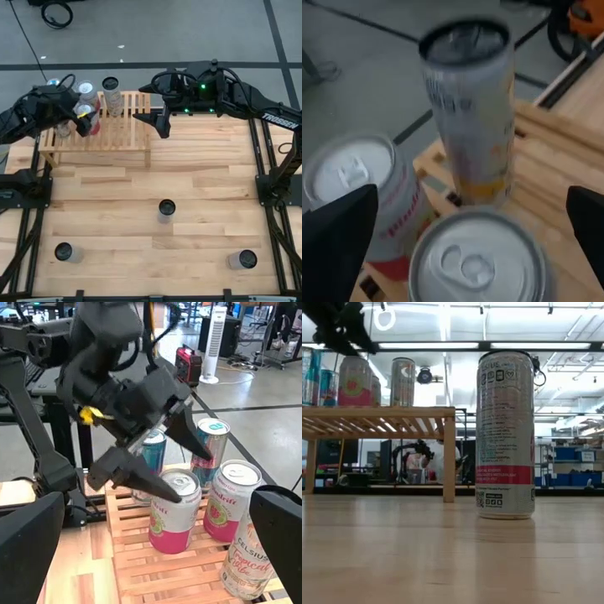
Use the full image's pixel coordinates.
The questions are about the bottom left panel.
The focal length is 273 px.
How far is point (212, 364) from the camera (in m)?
3.582
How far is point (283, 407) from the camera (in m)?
3.052
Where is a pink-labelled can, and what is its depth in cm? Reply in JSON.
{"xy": [172, 511], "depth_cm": 34.8}
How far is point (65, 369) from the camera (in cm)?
32.0
